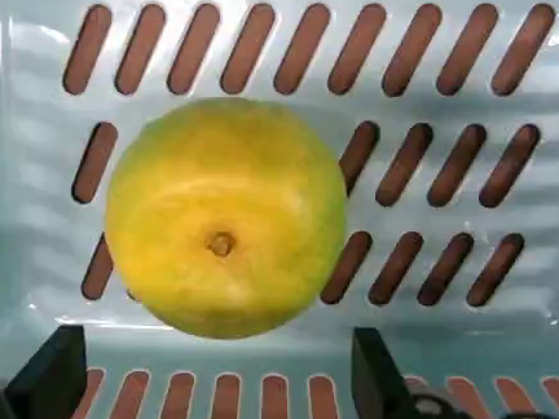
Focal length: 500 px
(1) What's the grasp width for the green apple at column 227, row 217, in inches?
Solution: 3
